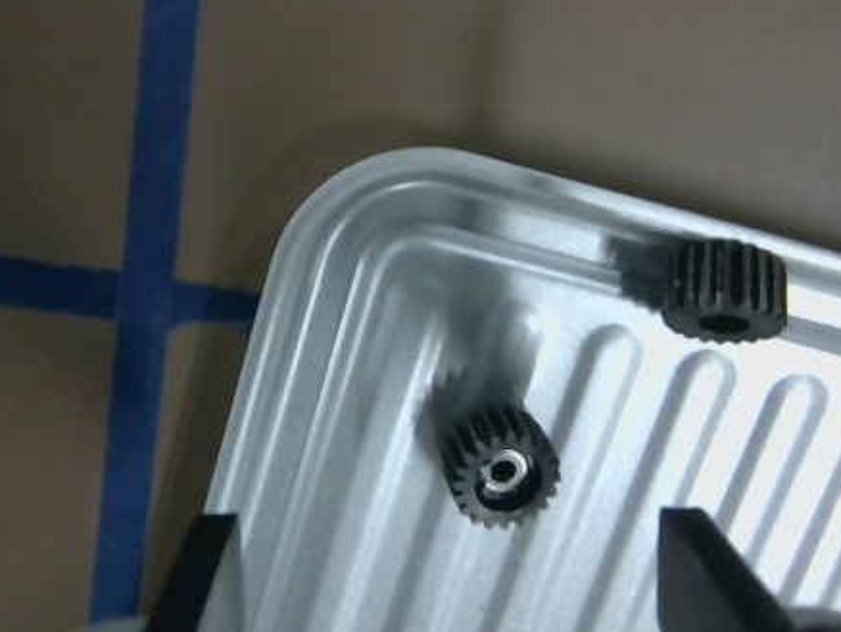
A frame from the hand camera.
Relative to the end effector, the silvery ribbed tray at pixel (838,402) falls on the right.
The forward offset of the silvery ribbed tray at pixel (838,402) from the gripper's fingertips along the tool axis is 2.5 centimeters.
